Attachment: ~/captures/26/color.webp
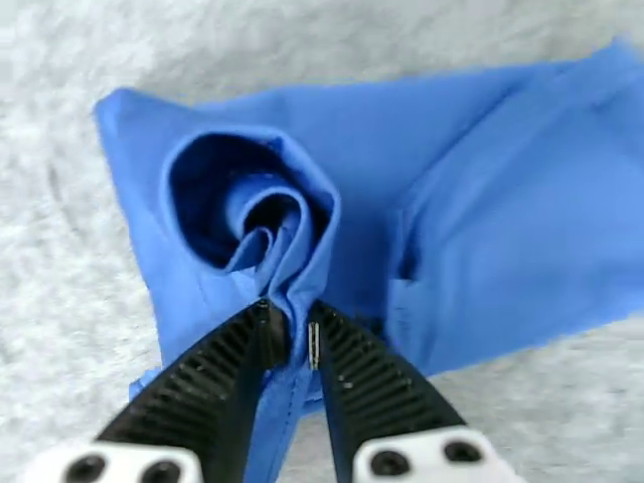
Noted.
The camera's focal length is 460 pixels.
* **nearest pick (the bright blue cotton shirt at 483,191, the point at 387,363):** point at 387,363
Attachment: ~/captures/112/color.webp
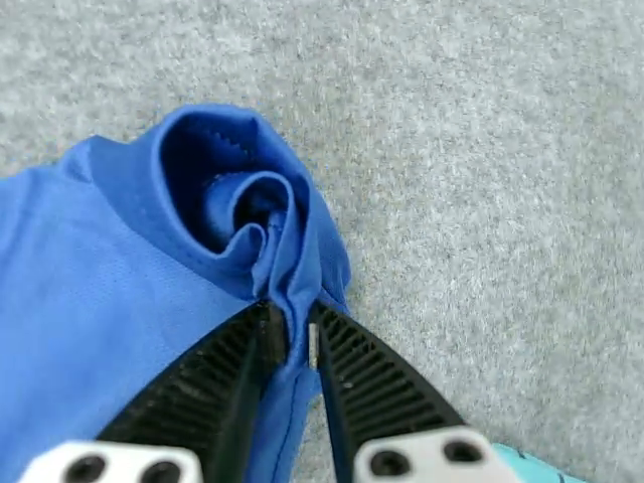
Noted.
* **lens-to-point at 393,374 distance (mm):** 96
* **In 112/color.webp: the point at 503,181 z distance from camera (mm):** 269
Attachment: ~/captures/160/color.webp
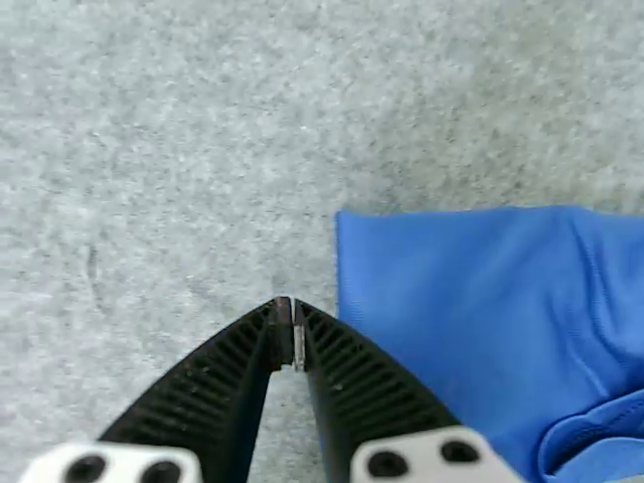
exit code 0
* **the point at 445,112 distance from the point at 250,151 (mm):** 84
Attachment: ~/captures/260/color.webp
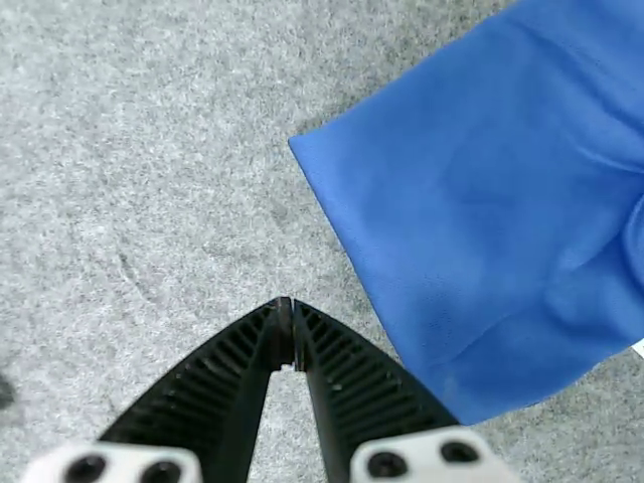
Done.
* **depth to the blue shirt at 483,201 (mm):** 200
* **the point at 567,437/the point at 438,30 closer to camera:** point at 438,30
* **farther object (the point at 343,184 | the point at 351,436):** point at 343,184
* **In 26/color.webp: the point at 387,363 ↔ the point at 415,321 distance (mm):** 94
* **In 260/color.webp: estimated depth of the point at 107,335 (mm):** 225
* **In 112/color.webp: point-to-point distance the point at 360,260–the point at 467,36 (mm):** 157
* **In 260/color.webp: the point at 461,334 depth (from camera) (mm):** 210
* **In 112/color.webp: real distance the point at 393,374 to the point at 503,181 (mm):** 207
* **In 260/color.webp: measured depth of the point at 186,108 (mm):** 202
